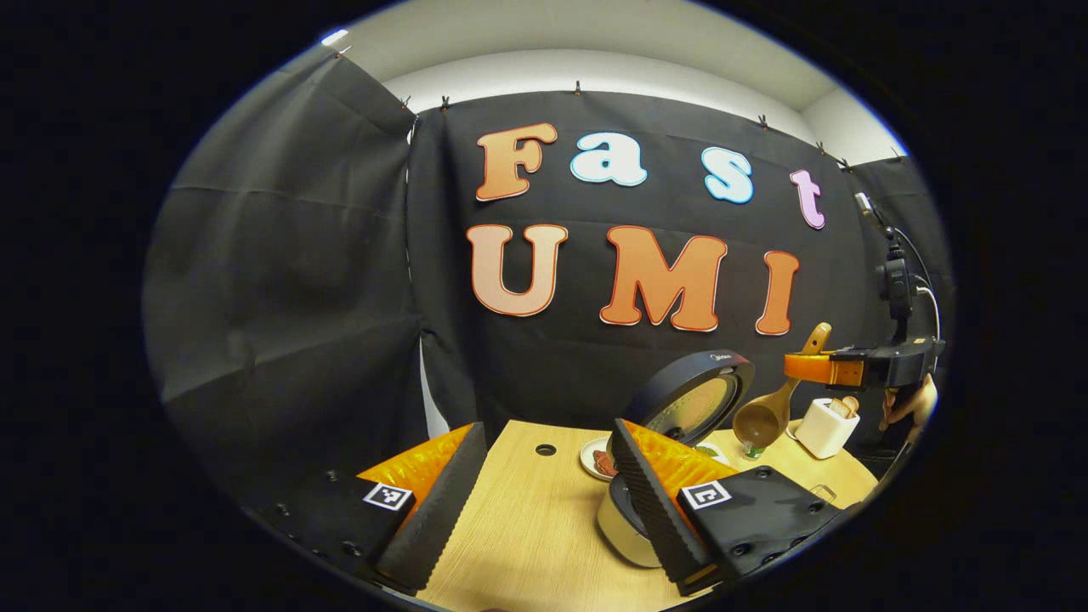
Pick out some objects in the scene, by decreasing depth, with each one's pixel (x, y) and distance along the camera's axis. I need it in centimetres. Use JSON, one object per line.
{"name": "black curtain", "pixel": [560, 365], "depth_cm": 85.2}
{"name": "brown letter", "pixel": [488, 240], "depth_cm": 84.3}
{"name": "brown letter", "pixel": [504, 151], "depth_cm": 77.3}
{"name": "brown letter", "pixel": [642, 266], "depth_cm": 73.9}
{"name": "blue letter", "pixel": [620, 163], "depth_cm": 70.8}
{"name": "blue letter", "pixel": [728, 179], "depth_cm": 63.3}

